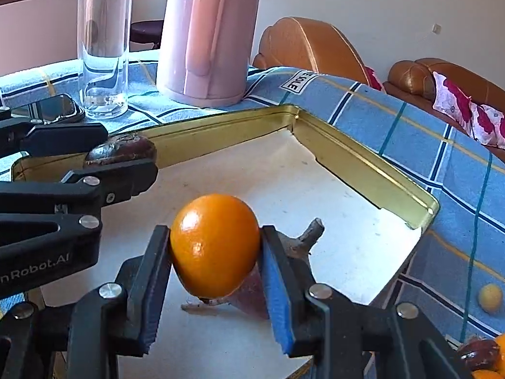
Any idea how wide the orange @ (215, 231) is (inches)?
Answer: Around 1.2 in
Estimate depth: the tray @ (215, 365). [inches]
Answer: Around 5.0 in
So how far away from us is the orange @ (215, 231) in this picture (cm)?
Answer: Around 10.0 cm
